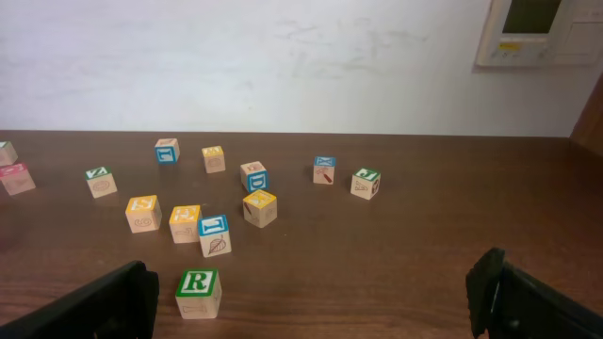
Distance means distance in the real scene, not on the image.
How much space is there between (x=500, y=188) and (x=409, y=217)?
0.581ft

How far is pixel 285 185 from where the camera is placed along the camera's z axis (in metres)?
0.46

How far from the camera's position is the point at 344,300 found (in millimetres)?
286

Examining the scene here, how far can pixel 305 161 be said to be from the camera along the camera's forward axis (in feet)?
1.71

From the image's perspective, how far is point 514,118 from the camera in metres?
0.61

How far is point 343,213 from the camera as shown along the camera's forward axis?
0.40 m

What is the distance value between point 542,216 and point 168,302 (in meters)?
0.47

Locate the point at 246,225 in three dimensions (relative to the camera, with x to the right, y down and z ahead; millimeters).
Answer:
(-64, 70, 377)

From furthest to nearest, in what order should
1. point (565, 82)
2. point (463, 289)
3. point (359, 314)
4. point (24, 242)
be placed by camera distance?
point (565, 82), point (24, 242), point (463, 289), point (359, 314)

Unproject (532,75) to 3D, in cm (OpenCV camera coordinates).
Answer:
(44.2, -17.6, 57.2)

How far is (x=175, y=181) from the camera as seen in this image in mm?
463

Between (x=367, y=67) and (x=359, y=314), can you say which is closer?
(x=359, y=314)

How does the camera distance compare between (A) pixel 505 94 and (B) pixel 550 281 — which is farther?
(A) pixel 505 94

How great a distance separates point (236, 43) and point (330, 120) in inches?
8.95

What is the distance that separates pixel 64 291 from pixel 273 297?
0.20 meters

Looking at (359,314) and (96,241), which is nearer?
(359,314)

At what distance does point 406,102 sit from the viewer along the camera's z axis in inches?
23.53

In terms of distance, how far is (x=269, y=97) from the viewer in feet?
1.95

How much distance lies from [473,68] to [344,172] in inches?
12.86

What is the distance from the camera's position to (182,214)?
1.130 ft

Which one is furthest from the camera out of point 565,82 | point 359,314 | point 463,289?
point 565,82

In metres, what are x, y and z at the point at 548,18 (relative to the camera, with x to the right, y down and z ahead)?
(0.426, -0.257, 0.516)

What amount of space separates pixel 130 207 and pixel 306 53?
384 millimetres
